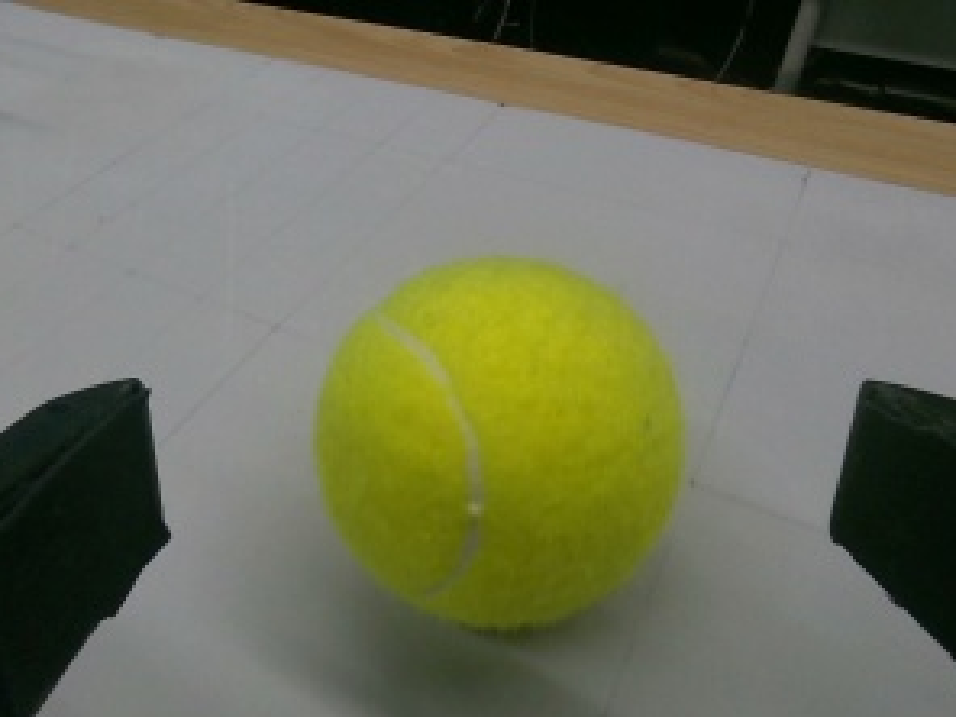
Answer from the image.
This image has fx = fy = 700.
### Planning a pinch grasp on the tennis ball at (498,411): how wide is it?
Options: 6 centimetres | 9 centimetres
6 centimetres

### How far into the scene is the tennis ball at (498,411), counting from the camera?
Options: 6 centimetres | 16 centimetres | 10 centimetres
10 centimetres

